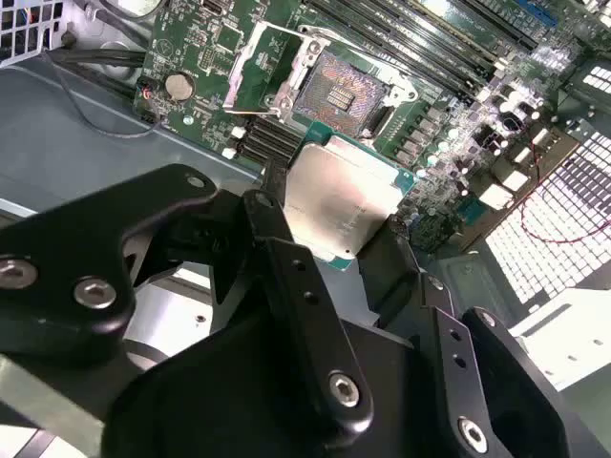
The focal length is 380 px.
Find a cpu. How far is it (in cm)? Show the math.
Pixel: (342, 202)
Endpoints: (287, 171), (381, 224)
Apparent size = √((381 - 287)² + (224 - 171)²) = 108 px
Real size ≈ 4.2 cm
Distance from the camera = focal length · real size / apparent size = 380 · 4.2 / 108 = 14.8 cm
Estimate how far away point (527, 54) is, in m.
0.269
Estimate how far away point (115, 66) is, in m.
0.293
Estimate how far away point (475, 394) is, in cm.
7.8
